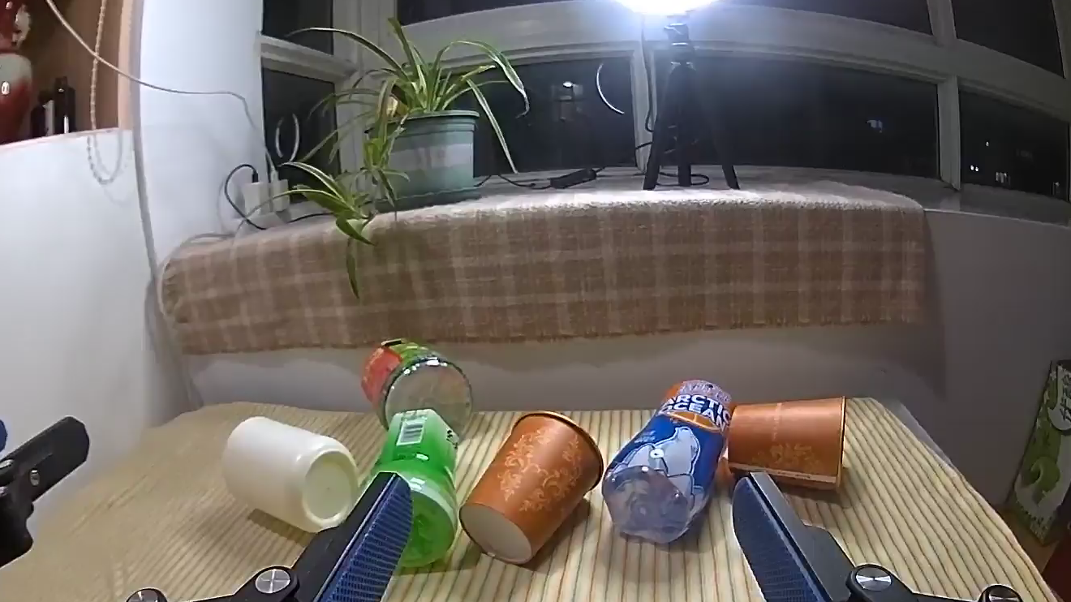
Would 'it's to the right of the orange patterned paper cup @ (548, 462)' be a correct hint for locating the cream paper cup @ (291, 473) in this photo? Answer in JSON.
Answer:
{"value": "no"}
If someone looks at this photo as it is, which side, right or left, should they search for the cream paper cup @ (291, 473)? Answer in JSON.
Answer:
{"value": "left"}
